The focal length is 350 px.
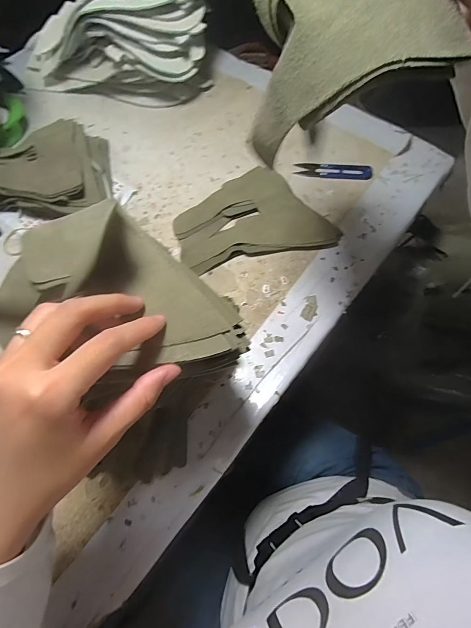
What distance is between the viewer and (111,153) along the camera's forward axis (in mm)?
525

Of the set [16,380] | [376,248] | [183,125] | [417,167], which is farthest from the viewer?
[183,125]

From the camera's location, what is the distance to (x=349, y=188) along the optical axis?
48.2 centimetres

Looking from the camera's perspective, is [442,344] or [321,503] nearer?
[321,503]

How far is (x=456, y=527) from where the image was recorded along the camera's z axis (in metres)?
0.21

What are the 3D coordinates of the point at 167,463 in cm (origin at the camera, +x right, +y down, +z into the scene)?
(-6.6, 14.6, 34.7)

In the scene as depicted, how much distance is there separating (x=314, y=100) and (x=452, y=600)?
0.27 meters

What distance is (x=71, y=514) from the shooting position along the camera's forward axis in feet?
1.11

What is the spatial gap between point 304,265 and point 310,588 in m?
0.32

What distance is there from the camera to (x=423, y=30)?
0.16 metres

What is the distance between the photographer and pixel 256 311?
0.42 meters

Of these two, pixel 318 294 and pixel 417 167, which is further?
pixel 417 167

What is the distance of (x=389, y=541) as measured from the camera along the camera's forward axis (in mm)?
212

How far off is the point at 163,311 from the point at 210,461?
0.20m

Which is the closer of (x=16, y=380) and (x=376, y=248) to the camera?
(x=16, y=380)

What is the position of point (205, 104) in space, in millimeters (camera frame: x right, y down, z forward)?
(-47, -327, 555)

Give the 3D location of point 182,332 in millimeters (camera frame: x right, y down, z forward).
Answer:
(-34, 11, 223)

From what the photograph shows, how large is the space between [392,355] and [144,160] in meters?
0.48

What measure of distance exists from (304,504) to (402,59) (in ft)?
1.34

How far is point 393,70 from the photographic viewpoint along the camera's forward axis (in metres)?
0.17

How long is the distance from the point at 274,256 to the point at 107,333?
0.29m

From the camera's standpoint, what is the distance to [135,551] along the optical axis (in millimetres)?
326

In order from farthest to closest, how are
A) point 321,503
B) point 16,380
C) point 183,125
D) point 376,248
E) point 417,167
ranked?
point 183,125
point 417,167
point 376,248
point 321,503
point 16,380
